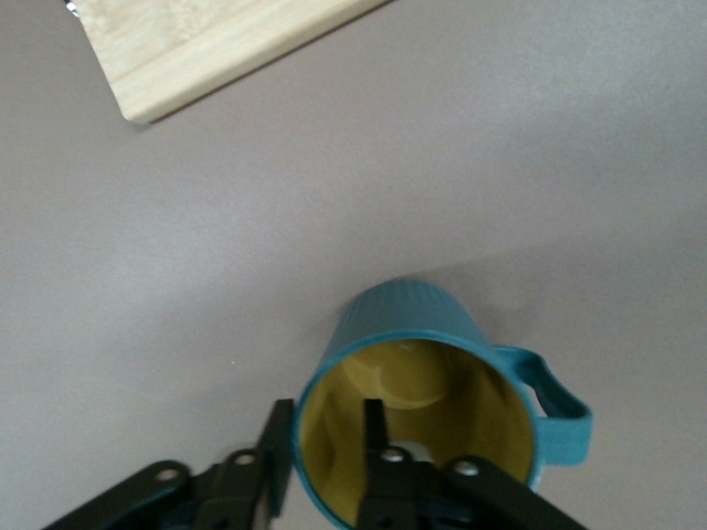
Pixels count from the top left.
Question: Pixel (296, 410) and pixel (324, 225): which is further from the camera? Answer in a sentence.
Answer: Of pixel (296, 410) and pixel (324, 225), the one sitting further away is pixel (324, 225).

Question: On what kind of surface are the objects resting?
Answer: The objects are resting on a plain, smooth grey surface.

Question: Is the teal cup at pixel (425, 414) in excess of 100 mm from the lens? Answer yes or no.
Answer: yes

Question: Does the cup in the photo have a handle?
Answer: Yes, the cup has a handle.

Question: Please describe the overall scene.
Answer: A blue-teal cup with a yellow interior lies near the bottom of the view, with the black fingers of a gripper positioned at its rim. Part of a pale wooden board is visible at the upper left. The remainder of the scene is a largely empty grey surface.

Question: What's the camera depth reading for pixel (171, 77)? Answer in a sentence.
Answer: Pixel (171, 77) appears at a camera distance of 206 mm.

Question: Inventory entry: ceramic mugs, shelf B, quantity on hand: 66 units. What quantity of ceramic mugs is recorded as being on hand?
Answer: 66 units.

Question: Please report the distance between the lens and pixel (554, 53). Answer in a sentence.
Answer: From the viewpoint of this photo, pixel (554, 53) is 200 mm away.

